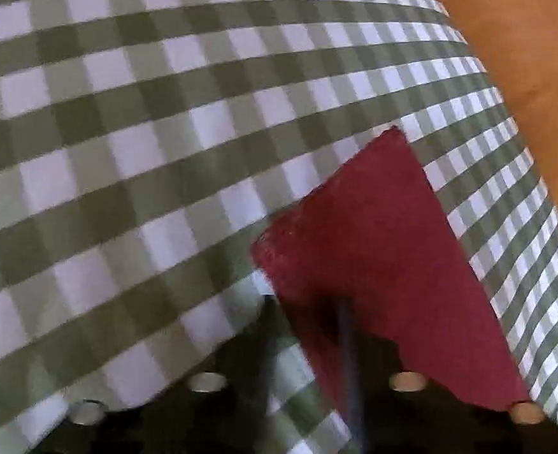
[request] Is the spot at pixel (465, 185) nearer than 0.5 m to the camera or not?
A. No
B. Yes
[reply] B.
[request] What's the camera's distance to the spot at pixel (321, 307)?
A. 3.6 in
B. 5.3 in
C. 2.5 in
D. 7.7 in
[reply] B.
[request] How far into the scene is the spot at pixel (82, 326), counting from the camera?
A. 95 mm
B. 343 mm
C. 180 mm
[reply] A.
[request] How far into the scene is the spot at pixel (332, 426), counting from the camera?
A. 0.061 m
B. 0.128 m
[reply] B.
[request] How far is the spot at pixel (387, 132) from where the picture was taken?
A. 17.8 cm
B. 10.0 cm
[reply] A.
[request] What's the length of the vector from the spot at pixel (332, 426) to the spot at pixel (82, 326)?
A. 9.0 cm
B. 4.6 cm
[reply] A.
